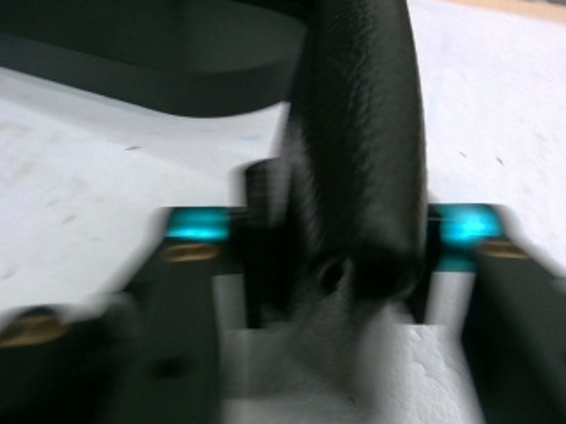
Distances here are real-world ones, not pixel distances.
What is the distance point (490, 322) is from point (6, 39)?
28.2 centimetres

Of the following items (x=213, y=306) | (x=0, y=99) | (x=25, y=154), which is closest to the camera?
(x=213, y=306)

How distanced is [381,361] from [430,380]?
18 millimetres

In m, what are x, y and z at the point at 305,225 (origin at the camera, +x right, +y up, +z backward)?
(0.005, -0.003, -0.080)

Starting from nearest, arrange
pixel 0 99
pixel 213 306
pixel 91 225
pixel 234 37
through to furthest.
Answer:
pixel 213 306 < pixel 91 225 < pixel 0 99 < pixel 234 37

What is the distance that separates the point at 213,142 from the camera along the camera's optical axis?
209mm

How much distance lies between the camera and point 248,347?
13.7cm

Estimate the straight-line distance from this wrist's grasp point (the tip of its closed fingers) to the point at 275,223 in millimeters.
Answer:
28

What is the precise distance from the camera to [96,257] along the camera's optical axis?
168 millimetres

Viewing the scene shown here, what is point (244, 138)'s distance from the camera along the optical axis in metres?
0.210

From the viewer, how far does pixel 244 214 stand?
0.292ft

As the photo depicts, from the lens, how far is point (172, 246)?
8.0cm

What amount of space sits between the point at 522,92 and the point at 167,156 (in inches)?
8.46

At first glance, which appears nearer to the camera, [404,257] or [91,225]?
[404,257]

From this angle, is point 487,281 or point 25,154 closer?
point 487,281

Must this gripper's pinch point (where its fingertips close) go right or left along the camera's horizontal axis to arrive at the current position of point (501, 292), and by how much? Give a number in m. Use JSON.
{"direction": "right", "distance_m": 0.025}

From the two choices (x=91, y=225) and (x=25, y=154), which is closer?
(x=91, y=225)

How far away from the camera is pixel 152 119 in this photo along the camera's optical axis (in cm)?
22.0

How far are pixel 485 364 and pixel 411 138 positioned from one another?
1.84 inches

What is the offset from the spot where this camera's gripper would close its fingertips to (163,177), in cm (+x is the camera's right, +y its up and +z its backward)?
(-7.2, 2.4, -8.3)

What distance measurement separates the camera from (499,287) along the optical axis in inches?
2.57

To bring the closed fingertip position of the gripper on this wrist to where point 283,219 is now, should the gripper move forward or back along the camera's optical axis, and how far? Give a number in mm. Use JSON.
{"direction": "back", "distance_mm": 24}

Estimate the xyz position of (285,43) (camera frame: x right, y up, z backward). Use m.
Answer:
(0.002, 0.117, -0.265)

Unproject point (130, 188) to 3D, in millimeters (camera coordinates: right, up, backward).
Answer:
(-75, 12, -191)

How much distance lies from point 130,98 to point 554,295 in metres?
0.225

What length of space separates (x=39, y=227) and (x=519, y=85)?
0.279m

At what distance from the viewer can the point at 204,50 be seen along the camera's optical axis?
25.8cm
